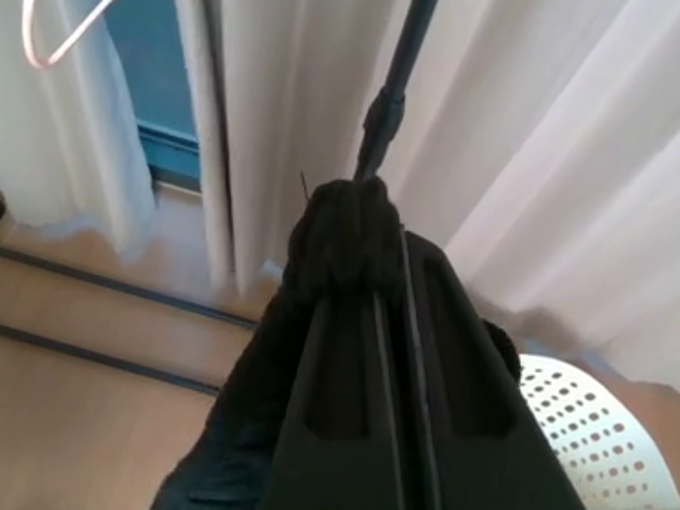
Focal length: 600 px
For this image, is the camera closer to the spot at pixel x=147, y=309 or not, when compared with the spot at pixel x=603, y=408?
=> no
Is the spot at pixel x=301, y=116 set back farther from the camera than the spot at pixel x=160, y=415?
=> no
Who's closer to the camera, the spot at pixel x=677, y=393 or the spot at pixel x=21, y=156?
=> Closer: the spot at pixel x=21, y=156
